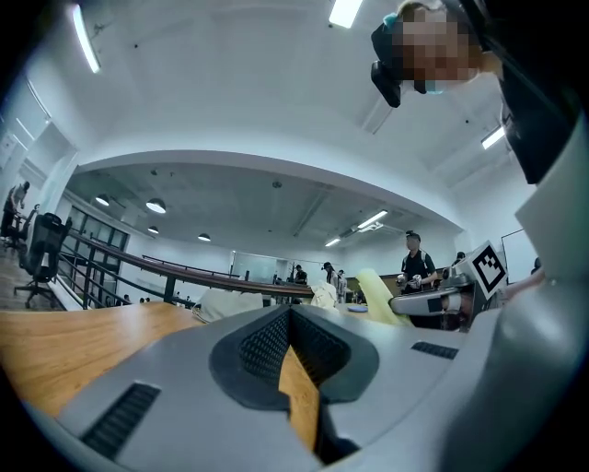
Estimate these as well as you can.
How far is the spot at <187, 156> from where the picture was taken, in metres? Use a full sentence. From where the picture was taken, the spot at <187, 156> is about 1.166 metres away.
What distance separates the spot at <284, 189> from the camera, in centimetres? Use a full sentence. The spot at <284, 189> has a depth from the camera of 341.5 centimetres.
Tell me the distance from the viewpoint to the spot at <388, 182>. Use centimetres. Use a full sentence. From where the picture was taken, the spot at <388, 182> is about 154.5 centimetres away.
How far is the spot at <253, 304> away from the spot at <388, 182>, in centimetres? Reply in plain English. Straight-line distance, the spot at <253, 304> to the spot at <388, 182>: 200.9 centimetres.
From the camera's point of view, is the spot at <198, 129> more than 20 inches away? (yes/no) Yes.
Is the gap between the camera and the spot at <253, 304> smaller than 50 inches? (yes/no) Yes.
